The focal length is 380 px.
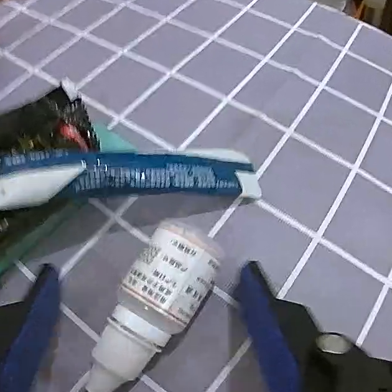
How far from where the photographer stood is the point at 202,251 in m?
0.111

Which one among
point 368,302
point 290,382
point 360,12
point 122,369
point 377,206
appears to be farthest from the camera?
point 360,12

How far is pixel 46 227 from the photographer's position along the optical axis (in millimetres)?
137

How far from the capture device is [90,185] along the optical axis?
0.123 m

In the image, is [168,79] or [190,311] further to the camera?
[168,79]

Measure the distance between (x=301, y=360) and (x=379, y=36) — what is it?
0.679 ft

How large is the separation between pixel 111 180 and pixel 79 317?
49 millimetres

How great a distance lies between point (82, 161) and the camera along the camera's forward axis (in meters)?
0.124

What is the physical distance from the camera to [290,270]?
133mm

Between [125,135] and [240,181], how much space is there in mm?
55

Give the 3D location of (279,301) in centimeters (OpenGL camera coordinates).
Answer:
(2.3, -2.9, -10.0)

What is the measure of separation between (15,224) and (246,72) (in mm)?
131

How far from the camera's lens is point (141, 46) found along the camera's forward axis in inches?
7.85

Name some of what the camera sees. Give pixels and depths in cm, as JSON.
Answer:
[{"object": "blue tube", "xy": [143, 176], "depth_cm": 13.0}, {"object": "small white dropper bottle", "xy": [155, 306], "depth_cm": 10.6}]

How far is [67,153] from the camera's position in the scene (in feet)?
0.412

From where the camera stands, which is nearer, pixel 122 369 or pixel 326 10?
pixel 122 369

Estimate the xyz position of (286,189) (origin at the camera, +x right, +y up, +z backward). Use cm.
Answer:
(3.6, 0.2, -15.1)

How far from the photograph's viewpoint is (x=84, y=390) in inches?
4.34
